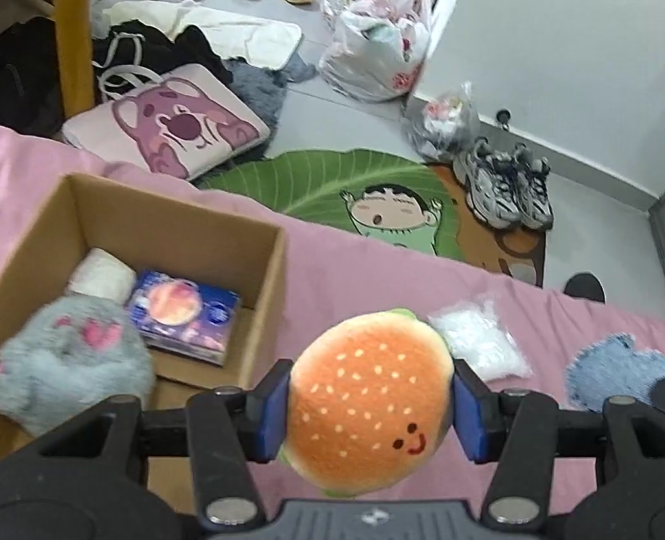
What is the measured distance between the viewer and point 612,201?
1339 mm

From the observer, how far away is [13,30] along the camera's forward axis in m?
0.90

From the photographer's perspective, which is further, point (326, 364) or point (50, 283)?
point (50, 283)

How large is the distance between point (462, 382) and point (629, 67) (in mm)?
1298

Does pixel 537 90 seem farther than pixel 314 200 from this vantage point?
Yes

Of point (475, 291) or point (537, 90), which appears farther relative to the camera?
point (537, 90)

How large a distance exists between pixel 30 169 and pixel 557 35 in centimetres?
117.3

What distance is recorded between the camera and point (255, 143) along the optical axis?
3.383 feet

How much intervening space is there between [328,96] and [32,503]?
1.31m

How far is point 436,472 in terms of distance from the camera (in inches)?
11.81

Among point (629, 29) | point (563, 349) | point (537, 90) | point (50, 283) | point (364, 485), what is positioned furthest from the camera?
point (537, 90)

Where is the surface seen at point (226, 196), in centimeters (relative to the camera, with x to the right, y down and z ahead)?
(-8.8, -6.1, 39.3)

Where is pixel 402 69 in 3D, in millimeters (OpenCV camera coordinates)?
(178, -528, 1183)

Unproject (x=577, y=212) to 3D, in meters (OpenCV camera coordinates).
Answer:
(0.705, -0.165, 1.255)

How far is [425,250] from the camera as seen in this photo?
1.02m

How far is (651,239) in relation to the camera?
1.28m

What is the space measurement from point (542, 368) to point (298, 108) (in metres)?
1.01

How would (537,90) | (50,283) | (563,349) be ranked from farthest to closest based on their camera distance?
(537,90) > (563,349) > (50,283)

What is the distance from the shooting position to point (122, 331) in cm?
25.8

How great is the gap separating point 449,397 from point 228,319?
20.4 centimetres

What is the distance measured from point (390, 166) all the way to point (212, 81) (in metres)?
0.48

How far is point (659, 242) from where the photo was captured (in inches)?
49.99

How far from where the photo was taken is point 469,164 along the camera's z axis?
1.13 m
